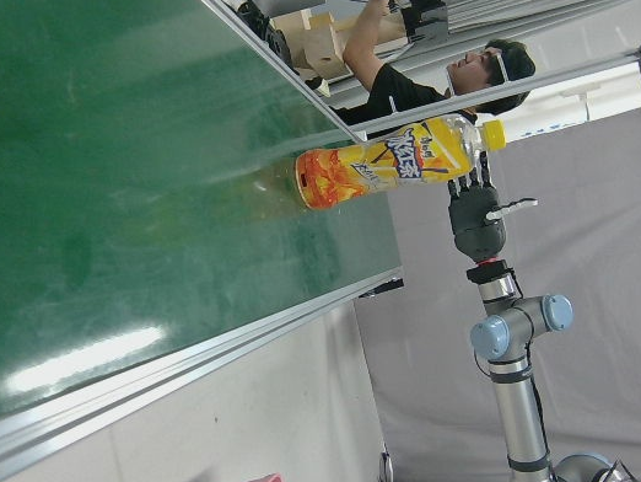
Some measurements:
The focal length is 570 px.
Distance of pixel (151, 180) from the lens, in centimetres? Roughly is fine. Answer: around 31 centimetres
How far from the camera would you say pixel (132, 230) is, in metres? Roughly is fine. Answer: around 0.28 metres
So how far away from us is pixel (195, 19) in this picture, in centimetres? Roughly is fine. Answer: around 42 centimetres
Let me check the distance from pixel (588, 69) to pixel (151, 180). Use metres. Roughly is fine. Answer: around 1.48 metres
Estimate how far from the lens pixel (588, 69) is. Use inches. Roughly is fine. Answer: around 58 inches
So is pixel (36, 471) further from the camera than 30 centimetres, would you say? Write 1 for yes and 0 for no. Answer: 1
